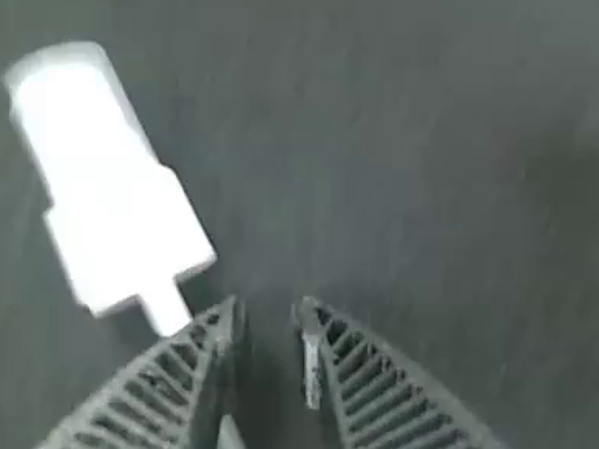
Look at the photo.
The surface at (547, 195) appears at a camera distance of 18 cm.
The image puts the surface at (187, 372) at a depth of 11 cm.
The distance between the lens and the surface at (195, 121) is 17 cm.
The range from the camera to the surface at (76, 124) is 15 cm.
